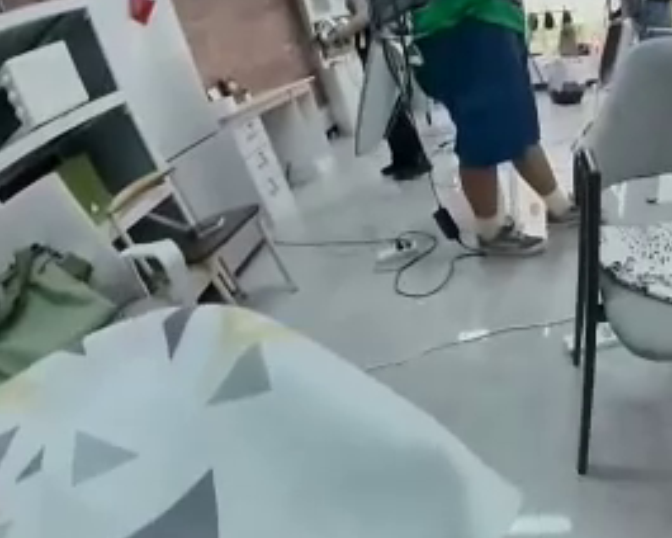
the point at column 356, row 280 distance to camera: 1.7 m.
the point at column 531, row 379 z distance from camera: 0.9 m.
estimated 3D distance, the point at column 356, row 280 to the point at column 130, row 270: 0.9 m.
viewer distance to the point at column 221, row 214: 1.7 m.
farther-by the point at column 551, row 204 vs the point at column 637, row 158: 0.9 m.
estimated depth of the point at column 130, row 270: 1.2 m.
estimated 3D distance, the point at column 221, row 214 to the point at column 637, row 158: 1.5 m.
